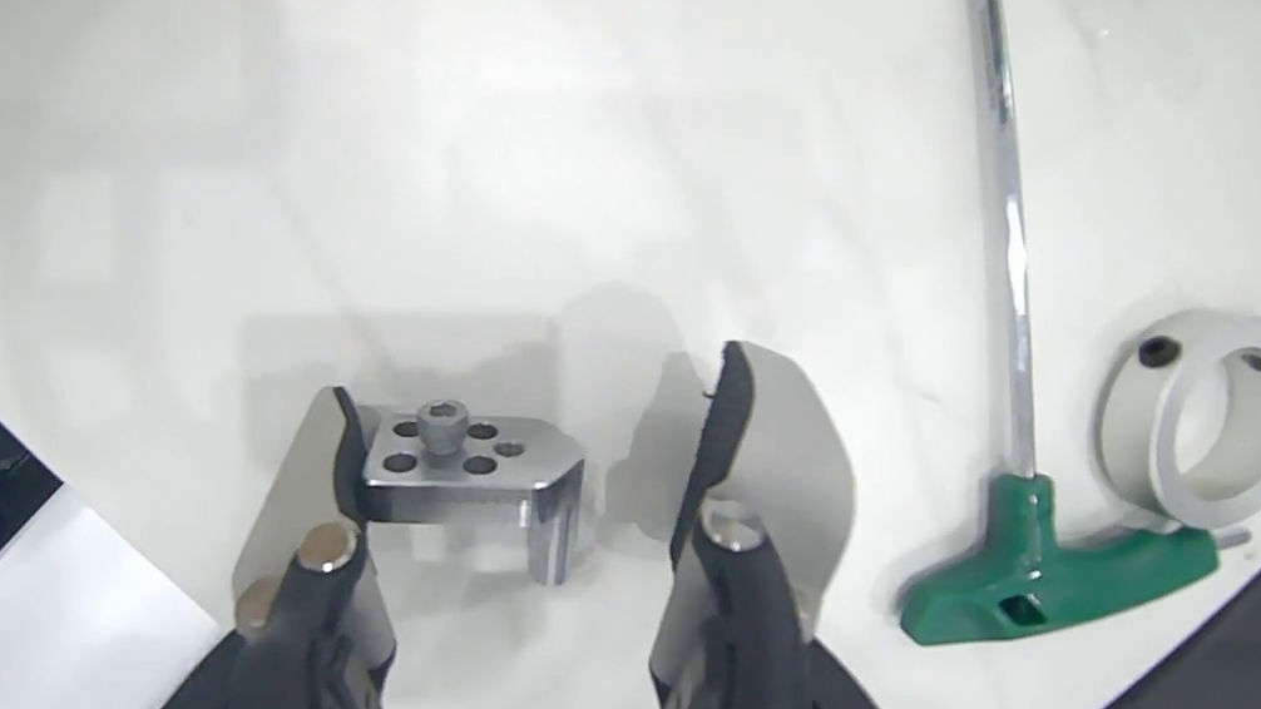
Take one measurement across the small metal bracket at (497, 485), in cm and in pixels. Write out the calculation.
Physical size: about 3.9 cm
Edges: (374, 440), (577, 515)
Apparent size = sqrt((577 - 374)^2 + (515 - 440)^2) = 216 px
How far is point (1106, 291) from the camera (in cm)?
12.8
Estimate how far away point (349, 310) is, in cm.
12.4
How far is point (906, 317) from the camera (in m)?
0.128
